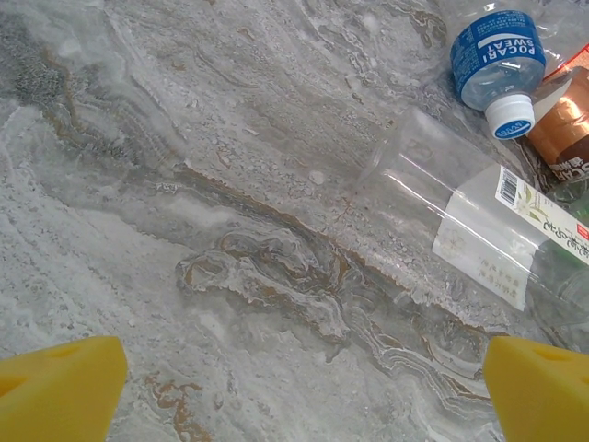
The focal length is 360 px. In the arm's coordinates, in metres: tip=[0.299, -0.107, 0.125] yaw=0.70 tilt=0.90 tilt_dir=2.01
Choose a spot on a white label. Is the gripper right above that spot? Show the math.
White label: pixel (516, 193)
Going straight down, the gripper lands at: (238, 367)
Gap right in the image ≈ 0.157 m
Gap up in the image ≈ 0.101 m
Image right, in the arm's axes = (cos(yaw), sin(yaw)) = (cos(0.70), sin(0.70)) = (0.765, 0.644)
Image up, in the arm's axes = (-sin(yaw), cos(yaw)) = (-0.644, 0.765)
Move = gap right * image right + gap up * image up = 0.157 * (0.765, 0.644) + 0.101 * (-0.644, 0.765) = (0.055, 0.178) m
Goal = tip + move = (0.299, -0.107) + (0.055, 0.178) = (0.354, 0.071) m
Distance to move = sqrt(0.055^2 + 0.178^2) = 0.186 m
Lined up (within 0.02 m)? 0.186 >= 0.02, so no
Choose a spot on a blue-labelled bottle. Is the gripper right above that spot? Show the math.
Blue-labelled bottle: pixel (498, 59)
Going straight down, the gripper lands at: (238, 367)
Gap right in the image ≈ 0.168 m
Gap up in the image ≈ 0.213 m
Image right, in the arm's axes = (cos(yaw), sin(yaw)) = (cos(0.70), sin(0.70)) = (0.765, 0.644)
Image up, in the arm's axes = (-sin(yaw), cos(yaw)) = (-0.644, 0.765)
Move = gap right * image right + gap up * image up = 0.168 * (0.765, 0.644) + 0.213 * (-0.644, 0.765) = (-0.009, 0.271) m
Goal = tip + move = (0.299, -0.107) + (-0.009, 0.271) = (0.290, 0.164) m
Distance to move = sqrt((-0.009)^2 + 0.271^2) = 0.271 m
Lined up (within 0.02 m)? 0.271 >= 0.02, so no
